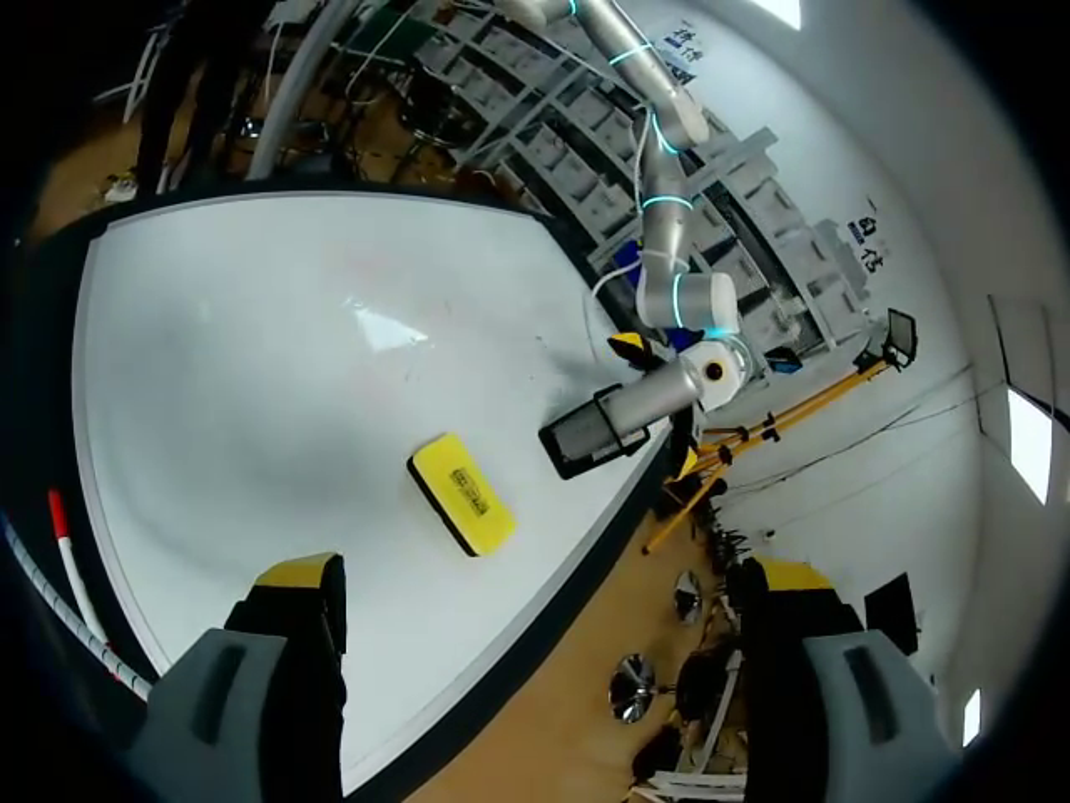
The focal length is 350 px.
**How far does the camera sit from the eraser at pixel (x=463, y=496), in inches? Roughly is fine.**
12 in

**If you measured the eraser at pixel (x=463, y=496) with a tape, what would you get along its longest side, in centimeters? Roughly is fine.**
11 cm

